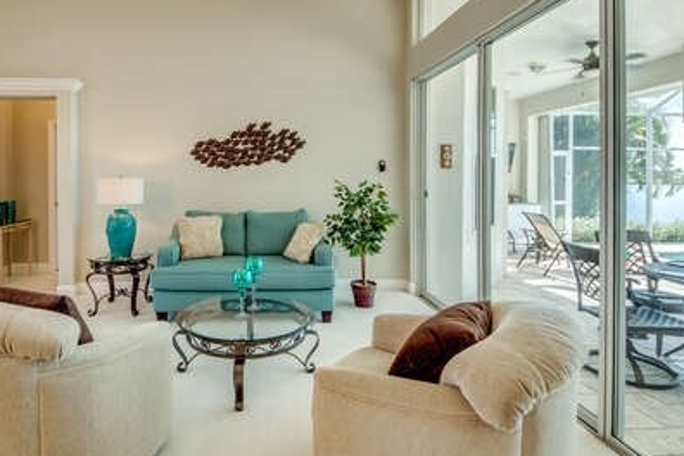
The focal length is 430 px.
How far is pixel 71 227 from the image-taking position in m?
4.43

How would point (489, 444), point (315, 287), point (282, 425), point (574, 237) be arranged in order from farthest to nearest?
point (315, 287) > point (574, 237) > point (282, 425) > point (489, 444)

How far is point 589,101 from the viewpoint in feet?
12.6

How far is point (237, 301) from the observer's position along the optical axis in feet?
10.2

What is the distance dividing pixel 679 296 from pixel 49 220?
21.7 feet

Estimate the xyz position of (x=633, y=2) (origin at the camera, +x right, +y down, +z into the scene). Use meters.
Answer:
(1.43, -1.14, 2.36)

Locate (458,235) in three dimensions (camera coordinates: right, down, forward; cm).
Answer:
(119, 6, 491)

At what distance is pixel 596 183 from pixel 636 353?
93 cm

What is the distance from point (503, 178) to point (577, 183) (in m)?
2.36

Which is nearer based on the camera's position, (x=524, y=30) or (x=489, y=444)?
(x=489, y=444)

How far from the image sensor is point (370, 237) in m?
4.46

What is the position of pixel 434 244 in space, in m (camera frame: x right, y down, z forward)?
(0.97, 0.16, 5.03)

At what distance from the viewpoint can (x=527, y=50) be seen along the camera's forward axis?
4557mm

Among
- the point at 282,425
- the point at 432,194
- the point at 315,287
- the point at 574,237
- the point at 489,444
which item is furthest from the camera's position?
the point at 432,194

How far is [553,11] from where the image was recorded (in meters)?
3.09

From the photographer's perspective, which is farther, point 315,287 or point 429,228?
point 429,228

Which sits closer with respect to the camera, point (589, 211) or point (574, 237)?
point (589, 211)

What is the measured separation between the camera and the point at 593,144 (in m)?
2.70

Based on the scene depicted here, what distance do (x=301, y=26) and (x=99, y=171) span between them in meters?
2.87

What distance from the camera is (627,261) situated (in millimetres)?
2396

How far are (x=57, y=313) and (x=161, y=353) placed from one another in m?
0.55

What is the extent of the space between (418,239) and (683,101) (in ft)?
9.68

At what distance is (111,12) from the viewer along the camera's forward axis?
14.5 feet
